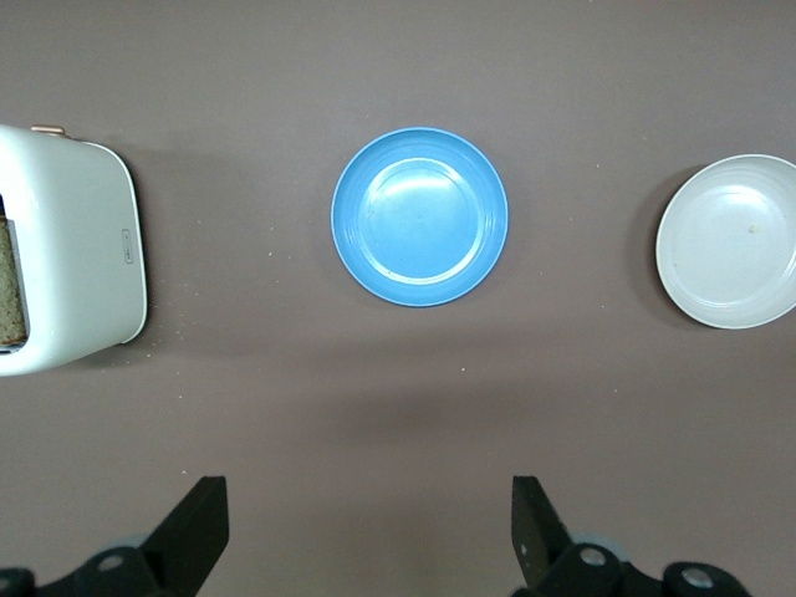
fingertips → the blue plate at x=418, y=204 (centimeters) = 43
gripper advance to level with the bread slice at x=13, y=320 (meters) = 0.26
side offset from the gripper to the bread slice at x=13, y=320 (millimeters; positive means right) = -332
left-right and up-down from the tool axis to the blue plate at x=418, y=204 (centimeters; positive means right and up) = (3, 14)
